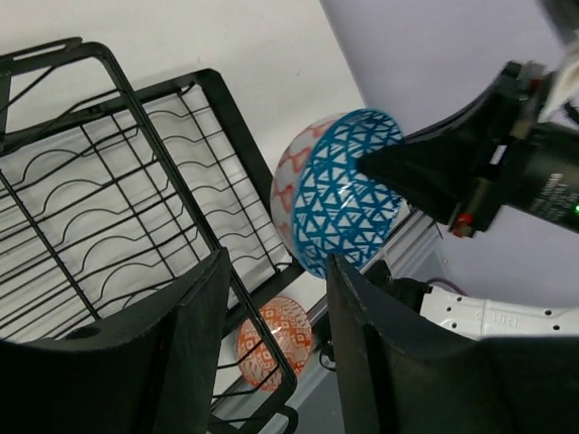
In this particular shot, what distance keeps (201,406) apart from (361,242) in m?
0.20

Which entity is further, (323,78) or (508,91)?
(323,78)

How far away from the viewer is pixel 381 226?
0.29 meters

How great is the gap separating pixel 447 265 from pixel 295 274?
45.6 cm

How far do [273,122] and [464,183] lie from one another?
40.2 cm

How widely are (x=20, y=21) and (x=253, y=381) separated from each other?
48.5cm

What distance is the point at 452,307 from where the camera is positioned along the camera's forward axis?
51.3 centimetres

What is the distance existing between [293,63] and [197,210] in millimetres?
465

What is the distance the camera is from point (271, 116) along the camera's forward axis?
60.6 centimetres

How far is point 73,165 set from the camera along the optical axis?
423mm

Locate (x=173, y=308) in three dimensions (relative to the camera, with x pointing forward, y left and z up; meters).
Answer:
(0.090, 0.026, -0.021)

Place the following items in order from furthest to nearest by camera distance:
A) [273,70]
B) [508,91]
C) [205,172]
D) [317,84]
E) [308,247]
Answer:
1. [317,84]
2. [273,70]
3. [205,172]
4. [308,247]
5. [508,91]

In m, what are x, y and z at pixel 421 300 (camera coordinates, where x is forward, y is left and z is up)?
(0.538, -0.180, -0.113)

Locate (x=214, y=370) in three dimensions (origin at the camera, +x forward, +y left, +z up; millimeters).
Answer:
(126, 24, -49)

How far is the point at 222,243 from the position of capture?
52.1cm

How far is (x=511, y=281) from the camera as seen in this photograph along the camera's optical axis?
0.78 meters

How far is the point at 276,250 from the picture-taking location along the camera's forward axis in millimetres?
569

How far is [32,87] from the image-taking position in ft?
1.34

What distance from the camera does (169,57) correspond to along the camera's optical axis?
51.6 cm

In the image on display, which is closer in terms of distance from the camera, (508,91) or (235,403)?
(508,91)

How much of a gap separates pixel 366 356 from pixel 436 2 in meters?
0.69

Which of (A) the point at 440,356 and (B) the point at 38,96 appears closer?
(A) the point at 440,356

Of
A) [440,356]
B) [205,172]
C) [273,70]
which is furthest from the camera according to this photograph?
[273,70]
